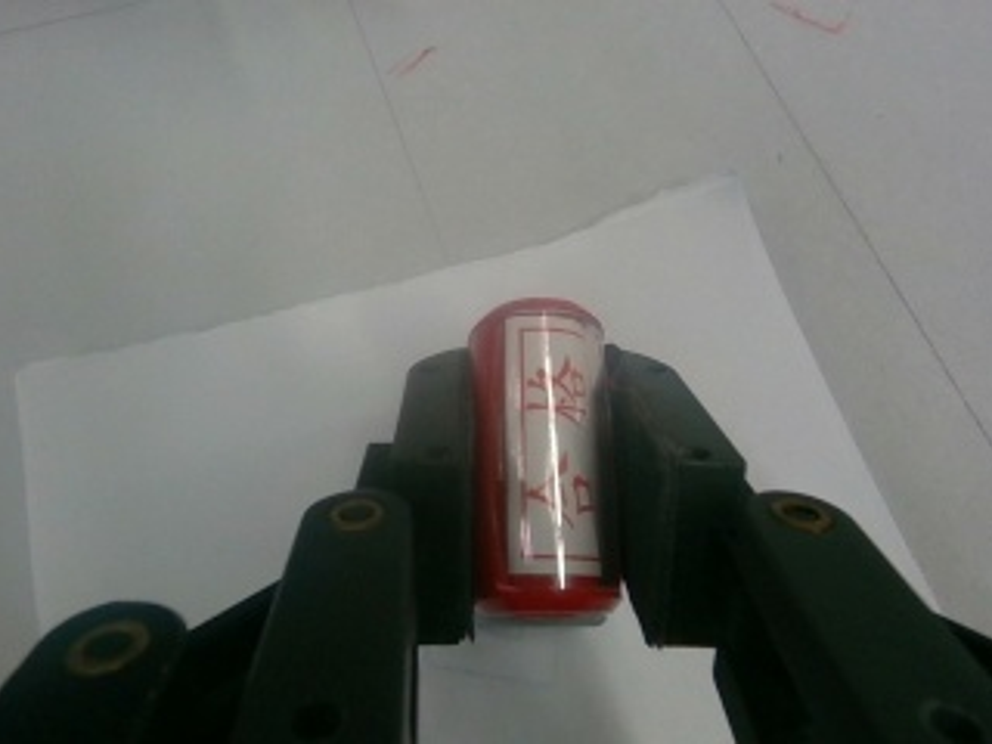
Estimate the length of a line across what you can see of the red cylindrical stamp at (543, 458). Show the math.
True size: about 4.4 cm
Opposite edges: (538, 298), (549, 618)
Size in the image = sqrt((549 - 538)^2 + (618 - 298)^2) = 320 px
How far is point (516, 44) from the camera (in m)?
0.17
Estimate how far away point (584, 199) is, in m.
0.15
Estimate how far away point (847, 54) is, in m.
0.17
